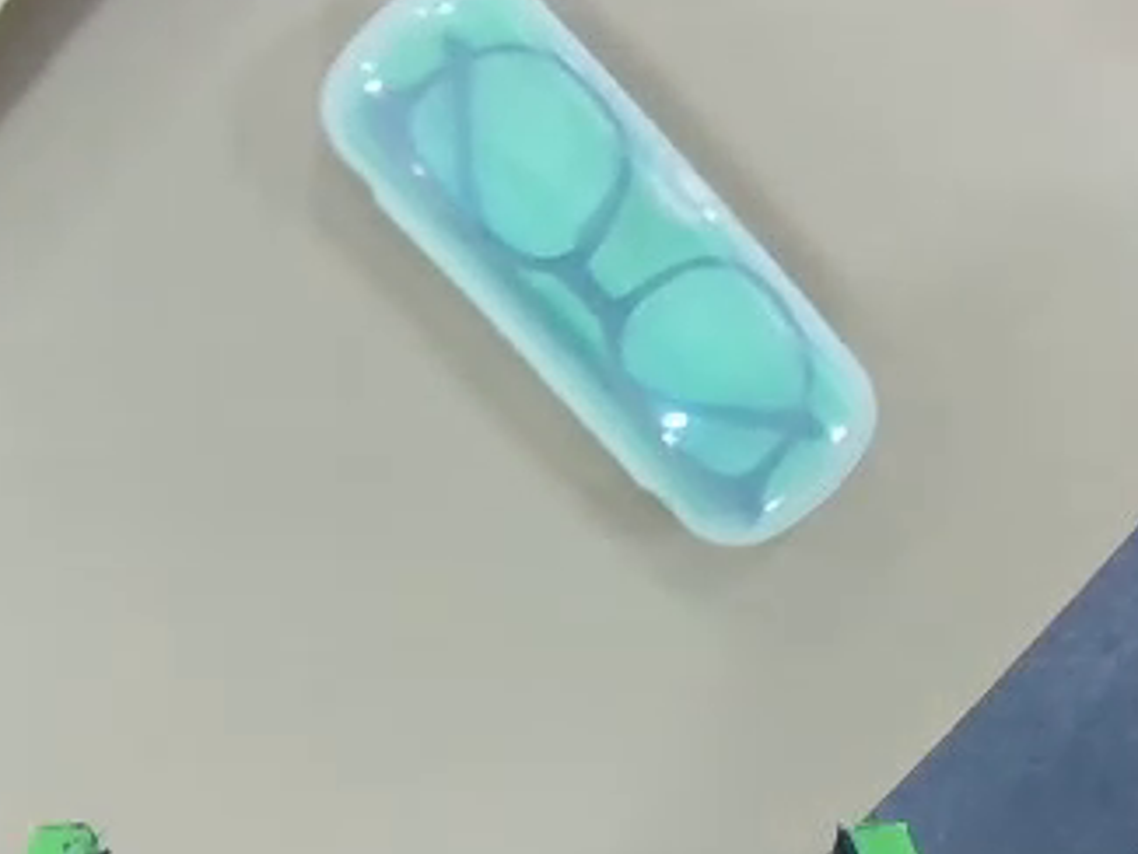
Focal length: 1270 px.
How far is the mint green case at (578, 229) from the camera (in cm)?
31.2
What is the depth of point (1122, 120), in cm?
32.3
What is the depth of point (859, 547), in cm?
34.8
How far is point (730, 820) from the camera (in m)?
0.367
